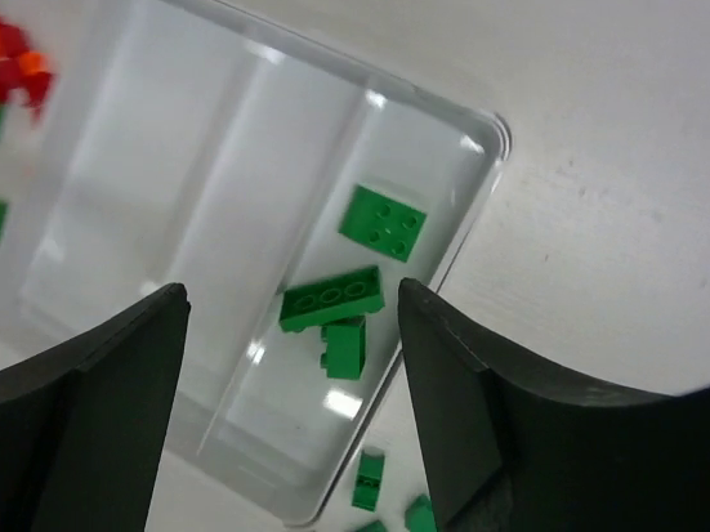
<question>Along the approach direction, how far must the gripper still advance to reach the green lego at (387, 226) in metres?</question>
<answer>0.110 m.</answer>
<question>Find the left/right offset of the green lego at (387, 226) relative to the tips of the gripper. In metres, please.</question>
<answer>0.051 m right.</answer>
